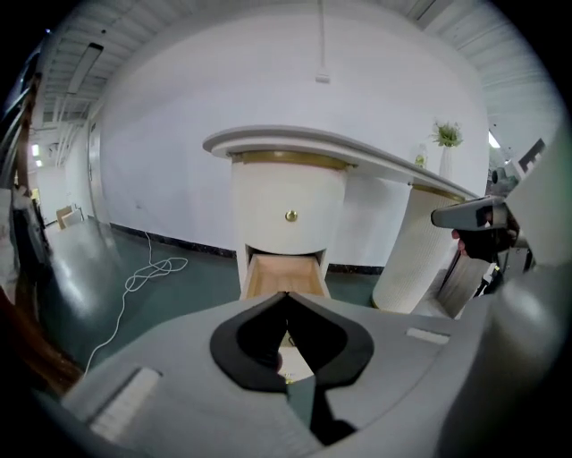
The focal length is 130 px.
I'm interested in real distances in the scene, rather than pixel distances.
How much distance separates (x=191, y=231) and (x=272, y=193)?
3.556 feet

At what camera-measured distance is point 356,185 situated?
76.4 cm

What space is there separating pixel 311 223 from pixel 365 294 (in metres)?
0.837

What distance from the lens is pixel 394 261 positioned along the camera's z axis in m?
0.609

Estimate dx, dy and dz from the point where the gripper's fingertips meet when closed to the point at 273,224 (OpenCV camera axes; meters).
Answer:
(-0.036, -0.065, 0.220)

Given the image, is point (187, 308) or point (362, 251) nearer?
point (187, 308)

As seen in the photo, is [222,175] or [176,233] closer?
[222,175]

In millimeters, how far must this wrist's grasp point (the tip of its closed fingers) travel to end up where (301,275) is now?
415

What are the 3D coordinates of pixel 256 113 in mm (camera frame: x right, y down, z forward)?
(-182, -720, 678)

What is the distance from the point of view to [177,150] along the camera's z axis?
0.797 meters

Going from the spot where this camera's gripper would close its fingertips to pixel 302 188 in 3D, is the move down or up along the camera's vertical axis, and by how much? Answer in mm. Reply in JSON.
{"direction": "up", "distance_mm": 146}

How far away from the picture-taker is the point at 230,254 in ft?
3.525

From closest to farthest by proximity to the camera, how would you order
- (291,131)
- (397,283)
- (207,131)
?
1. (291,131)
2. (397,283)
3. (207,131)

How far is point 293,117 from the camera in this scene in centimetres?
67.4

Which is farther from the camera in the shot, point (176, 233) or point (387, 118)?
point (176, 233)

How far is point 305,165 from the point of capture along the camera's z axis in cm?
27.9

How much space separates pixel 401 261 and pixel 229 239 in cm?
114.1

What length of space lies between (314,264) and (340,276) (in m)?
0.674

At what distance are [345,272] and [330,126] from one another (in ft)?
3.422

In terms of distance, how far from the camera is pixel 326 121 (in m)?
0.661

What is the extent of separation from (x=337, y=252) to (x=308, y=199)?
763mm

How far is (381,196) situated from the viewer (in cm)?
76.4

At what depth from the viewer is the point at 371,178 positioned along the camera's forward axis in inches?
28.88

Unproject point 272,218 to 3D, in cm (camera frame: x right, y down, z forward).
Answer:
(-3.2, -2.5, 32.5)

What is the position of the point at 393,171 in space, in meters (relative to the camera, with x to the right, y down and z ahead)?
(0.302, -0.161, 0.301)

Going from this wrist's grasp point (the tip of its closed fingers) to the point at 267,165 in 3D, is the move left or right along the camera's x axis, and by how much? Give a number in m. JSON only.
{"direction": "left", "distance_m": 0.048}

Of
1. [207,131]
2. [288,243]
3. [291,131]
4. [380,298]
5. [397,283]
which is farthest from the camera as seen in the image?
[207,131]
